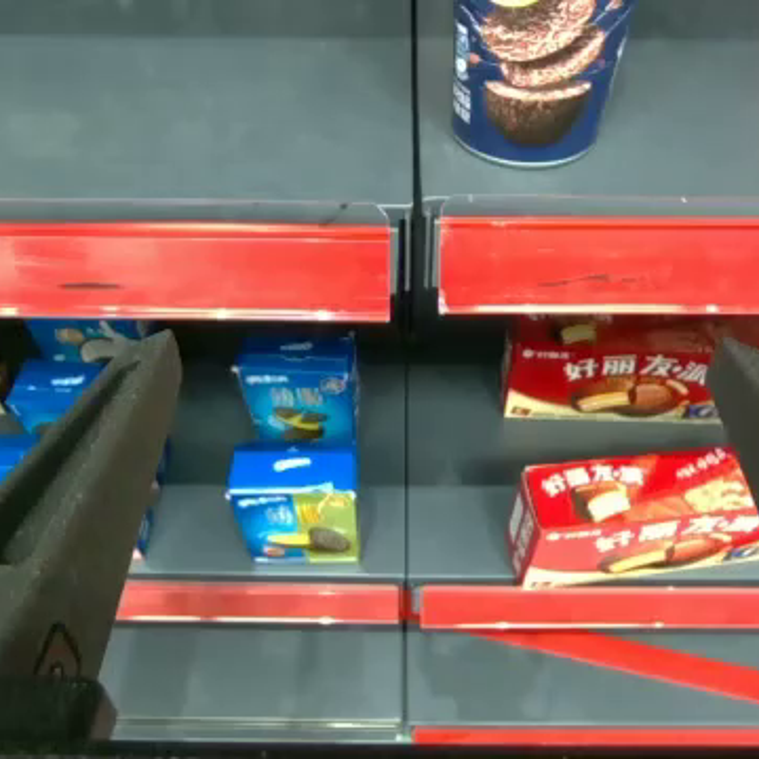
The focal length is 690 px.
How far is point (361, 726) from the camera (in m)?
0.72
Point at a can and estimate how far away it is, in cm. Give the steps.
Location: (536, 45)
Endpoints: (454, 83), (612, 83)
Apparent size = 612 − 454 = 158 px
Physical size ≈ 6.1 cm
Distance from the camera = focal length × physical size ÷ apparent size = 690 × 6.1 ÷ 158 = 26.6 cm
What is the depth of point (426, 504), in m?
0.60
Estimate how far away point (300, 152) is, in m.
0.30
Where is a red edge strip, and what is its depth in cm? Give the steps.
Location: (667, 264)
Endpoints: (756, 220), (756, 313)
Apparent size = 313 − 220 = 93 px
Physical size ≈ 3.7 cm
Distance from the camera = focal length × physical size ÷ apparent size = 690 × 3.7 ÷ 93 = 27.5 cm
